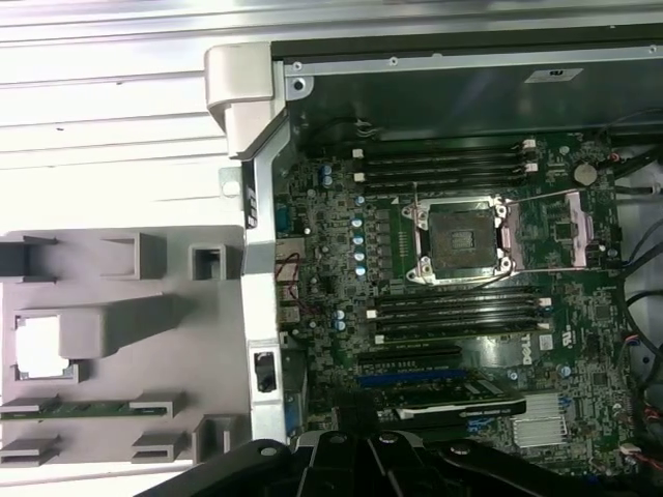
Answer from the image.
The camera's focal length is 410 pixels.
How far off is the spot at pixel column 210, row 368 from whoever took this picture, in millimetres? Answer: Approximately 364 millimetres.
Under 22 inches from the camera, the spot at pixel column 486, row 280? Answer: yes
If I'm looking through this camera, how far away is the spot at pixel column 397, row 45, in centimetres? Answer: Approximately 21.2 centimetres.
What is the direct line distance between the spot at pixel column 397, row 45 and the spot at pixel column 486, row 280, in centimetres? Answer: Straight line: 22.2 centimetres.
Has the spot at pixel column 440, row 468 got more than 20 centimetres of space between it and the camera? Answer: no
